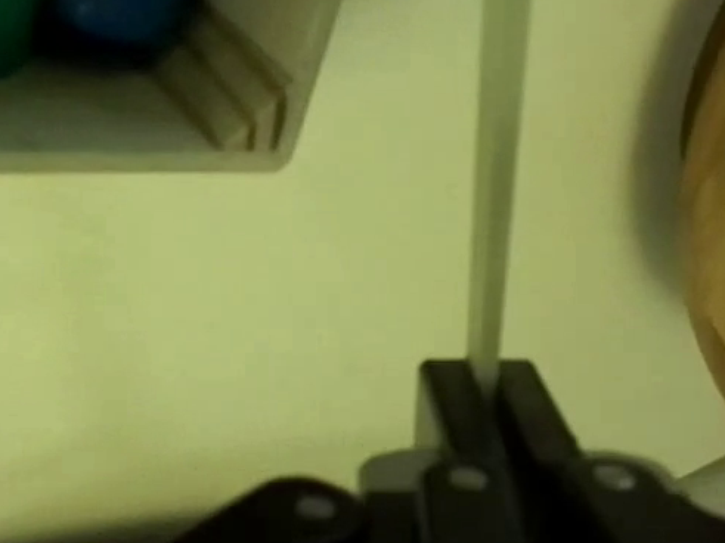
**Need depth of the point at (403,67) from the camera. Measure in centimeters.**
Maybe 30.0 centimeters.

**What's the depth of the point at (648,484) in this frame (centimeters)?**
It's 13.0 centimeters away.

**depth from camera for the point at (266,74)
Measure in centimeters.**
The point at (266,74) sits about 19.4 centimeters away.

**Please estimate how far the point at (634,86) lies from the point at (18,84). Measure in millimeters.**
~227 millimeters

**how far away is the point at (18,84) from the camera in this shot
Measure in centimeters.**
I'd say 19.3 centimeters.

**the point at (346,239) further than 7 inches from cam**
yep

